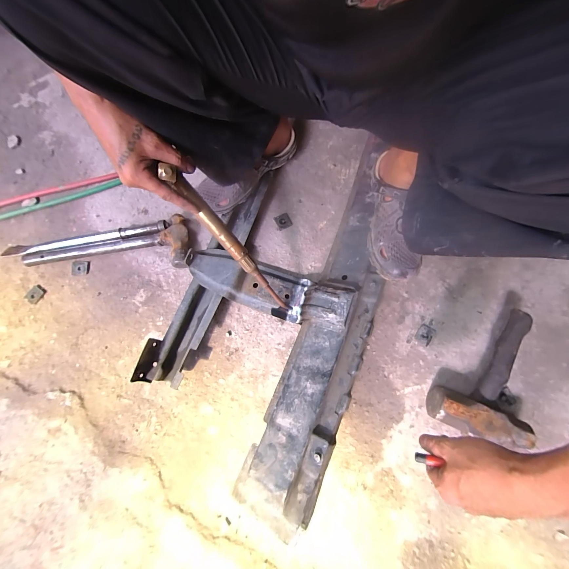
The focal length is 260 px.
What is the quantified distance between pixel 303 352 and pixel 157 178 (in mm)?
349

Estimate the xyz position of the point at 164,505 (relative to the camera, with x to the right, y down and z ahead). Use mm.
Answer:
(-218, 400, 464)

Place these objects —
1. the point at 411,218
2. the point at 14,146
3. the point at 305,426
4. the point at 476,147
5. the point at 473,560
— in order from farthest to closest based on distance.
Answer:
the point at 14,146 → the point at 473,560 → the point at 305,426 → the point at 411,218 → the point at 476,147

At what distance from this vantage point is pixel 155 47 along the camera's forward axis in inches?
9.03

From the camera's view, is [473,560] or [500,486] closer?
[500,486]

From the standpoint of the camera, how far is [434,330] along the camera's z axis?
20.78 inches

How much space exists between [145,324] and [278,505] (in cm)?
40.6

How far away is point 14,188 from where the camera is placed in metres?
0.618

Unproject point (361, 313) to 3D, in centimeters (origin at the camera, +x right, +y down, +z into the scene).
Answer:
(13.7, 5.2, 45.9)

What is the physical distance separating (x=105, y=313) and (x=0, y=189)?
0.423 m

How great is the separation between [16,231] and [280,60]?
698 mm

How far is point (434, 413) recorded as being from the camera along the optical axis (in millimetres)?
461

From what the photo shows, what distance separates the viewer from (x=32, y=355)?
529 millimetres

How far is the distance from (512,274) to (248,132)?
0.606 meters

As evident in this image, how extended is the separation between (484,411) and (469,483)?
0.828 ft

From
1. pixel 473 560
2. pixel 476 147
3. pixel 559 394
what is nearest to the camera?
pixel 476 147

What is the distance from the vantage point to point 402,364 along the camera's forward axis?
51.7 centimetres

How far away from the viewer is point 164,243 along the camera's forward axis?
552 millimetres

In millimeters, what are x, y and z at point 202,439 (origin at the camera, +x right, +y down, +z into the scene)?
(-158, 299, 495)

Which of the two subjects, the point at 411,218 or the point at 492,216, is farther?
the point at 411,218

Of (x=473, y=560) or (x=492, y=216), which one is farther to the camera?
(x=473, y=560)

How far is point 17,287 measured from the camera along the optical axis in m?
0.560

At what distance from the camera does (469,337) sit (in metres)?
0.525
